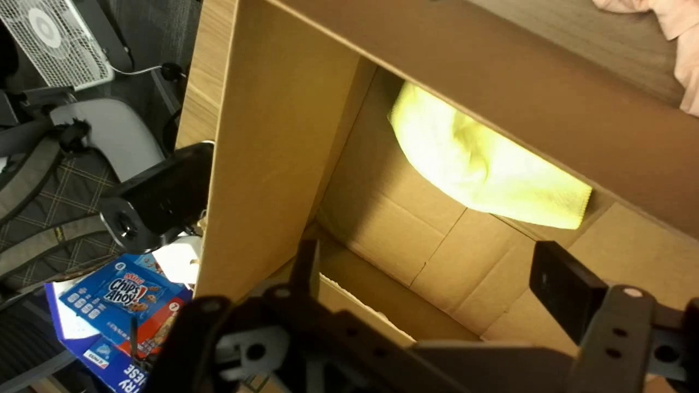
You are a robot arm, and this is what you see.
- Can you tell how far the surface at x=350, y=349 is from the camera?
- about 85 millimeters
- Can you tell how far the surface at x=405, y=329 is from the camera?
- about 513 millimeters
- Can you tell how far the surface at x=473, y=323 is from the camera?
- about 548 millimeters
